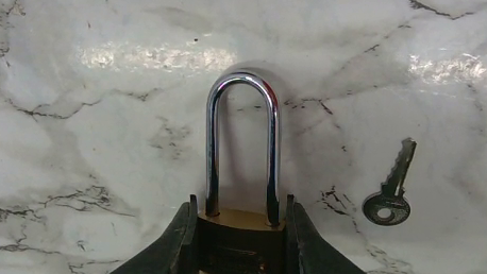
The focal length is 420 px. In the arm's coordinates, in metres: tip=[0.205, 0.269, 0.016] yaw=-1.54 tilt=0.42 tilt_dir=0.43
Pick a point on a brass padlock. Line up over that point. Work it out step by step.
Brass padlock: at (242, 244)
Going straight down, the gripper lands at: (248, 214)
Error right in the picture ≈ 0.002 m
Error up in the picture ≈ 0.003 m
Picture right, in the arm's axes = (cos(yaw), sin(yaw)) = (cos(-1.54), sin(-1.54)) = (0.031, -1.000)
Picture up, in the arm's axes = (-sin(yaw), cos(yaw)) = (1.000, 0.031)
Move = error right × picture right + error up × picture up = 0.002 × (0.031, -1.000) + 0.003 × (1.000, 0.031) = (0.003, -0.002) m
Goal = tip + move = (0.205, 0.269) + (0.003, -0.002) = (0.208, 0.267) m
Distance to move = √(0.003² + (-0.002)²) = 0.004 m
Lined up to begin with (within 0.02 m)? 0.004 < 0.02, so yes
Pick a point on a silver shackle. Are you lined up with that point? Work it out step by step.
Silver shackle: at (242, 76)
Going straight down, the gripper lands at: (248, 214)
Error right in the picture ≈ 0.000 m
Error up in the picture ≈ 0.050 m
Picture right, in the arm's axes = (cos(yaw), sin(yaw)) = (cos(-1.54), sin(-1.54)) = (0.031, -1.000)
Picture up, in the arm's axes = (-sin(yaw), cos(yaw)) = (1.000, 0.031)
Move = error right × picture right + error up × picture up = 0.000 × (0.031, -1.000) + 0.050 × (1.000, 0.031) = (0.050, 0.002) m
Goal = tip + move = (0.205, 0.269) + (0.050, 0.002) = (0.255, 0.271) m
Distance to move = √(0.050² + 0.002²) = 0.050 m
Lined up (within 0.02 m)? 0.050 ≥ 0.02, so no
